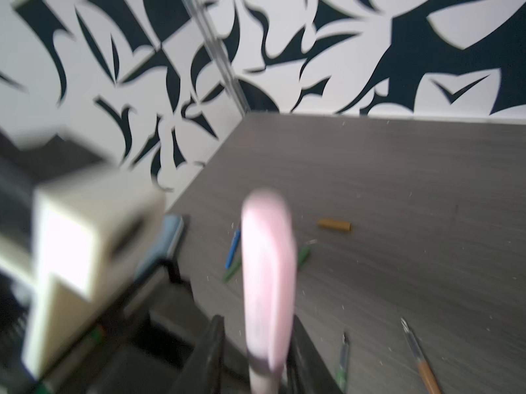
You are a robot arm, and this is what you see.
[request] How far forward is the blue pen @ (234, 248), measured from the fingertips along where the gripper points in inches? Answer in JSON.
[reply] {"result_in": 12.1}
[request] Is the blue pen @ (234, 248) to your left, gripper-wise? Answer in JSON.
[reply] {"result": true}
